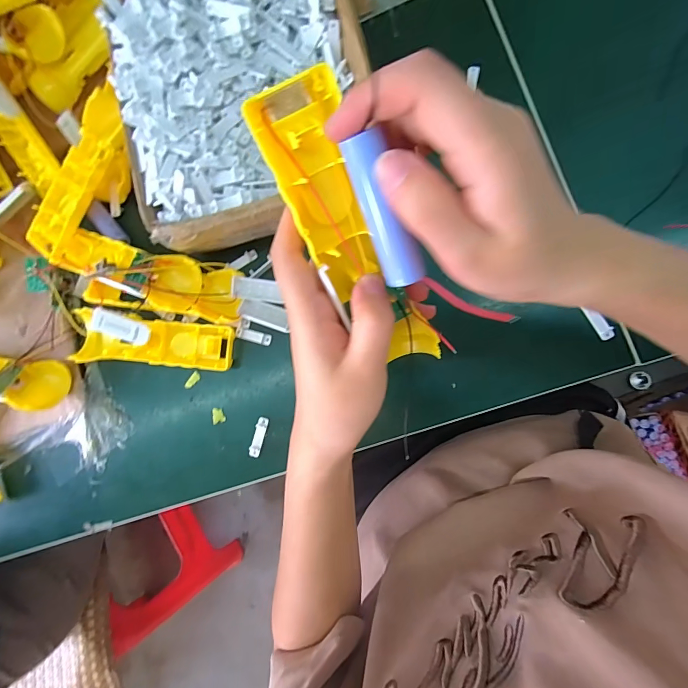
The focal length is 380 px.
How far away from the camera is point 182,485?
37.2cm

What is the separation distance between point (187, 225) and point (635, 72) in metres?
0.418

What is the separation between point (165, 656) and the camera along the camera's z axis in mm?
1161

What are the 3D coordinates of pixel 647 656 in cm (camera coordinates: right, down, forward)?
(13.3, 13.7, 16.4)

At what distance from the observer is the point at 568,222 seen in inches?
6.54

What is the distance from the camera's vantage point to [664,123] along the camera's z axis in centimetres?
32.4

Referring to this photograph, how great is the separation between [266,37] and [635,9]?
334mm

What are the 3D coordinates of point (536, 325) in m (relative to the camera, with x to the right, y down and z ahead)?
(0.174, -0.017, 0.339)

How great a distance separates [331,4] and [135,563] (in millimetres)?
1456

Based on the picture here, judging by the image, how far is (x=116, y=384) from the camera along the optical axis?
1.290 feet

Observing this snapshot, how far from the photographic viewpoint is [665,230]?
32.3 centimetres

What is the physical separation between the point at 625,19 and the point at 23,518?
0.780 m

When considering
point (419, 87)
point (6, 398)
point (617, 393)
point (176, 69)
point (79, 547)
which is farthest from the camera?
point (617, 393)

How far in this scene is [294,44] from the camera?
0.325 meters

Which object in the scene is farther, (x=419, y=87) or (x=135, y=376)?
(x=135, y=376)

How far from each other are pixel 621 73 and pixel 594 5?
0.070 metres

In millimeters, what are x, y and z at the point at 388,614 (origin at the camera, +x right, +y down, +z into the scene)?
(33, 198, 274)

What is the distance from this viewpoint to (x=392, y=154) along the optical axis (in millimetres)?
140

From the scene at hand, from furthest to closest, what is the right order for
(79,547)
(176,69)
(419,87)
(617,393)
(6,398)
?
1. (617,393)
2. (79,547)
3. (6,398)
4. (176,69)
5. (419,87)

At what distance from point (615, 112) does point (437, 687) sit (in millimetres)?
460

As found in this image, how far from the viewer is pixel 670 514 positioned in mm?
219

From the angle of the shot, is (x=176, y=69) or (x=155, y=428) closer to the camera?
(x=176, y=69)

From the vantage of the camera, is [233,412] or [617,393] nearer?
[233,412]
